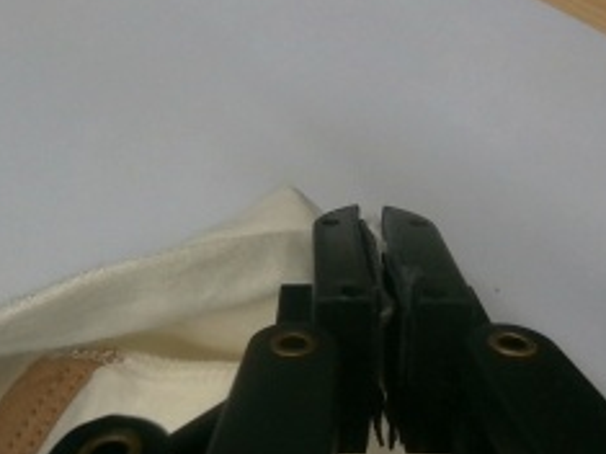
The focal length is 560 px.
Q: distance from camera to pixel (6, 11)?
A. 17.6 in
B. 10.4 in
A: B. 10.4 in
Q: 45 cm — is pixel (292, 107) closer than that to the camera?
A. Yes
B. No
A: A. Yes
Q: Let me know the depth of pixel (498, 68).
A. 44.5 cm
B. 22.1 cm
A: B. 22.1 cm
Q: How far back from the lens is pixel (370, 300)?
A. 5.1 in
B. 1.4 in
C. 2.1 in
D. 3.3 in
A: D. 3.3 in
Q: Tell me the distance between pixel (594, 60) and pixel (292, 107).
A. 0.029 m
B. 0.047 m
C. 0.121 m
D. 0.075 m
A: C. 0.121 m
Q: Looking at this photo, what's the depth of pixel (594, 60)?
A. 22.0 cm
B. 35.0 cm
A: A. 22.0 cm
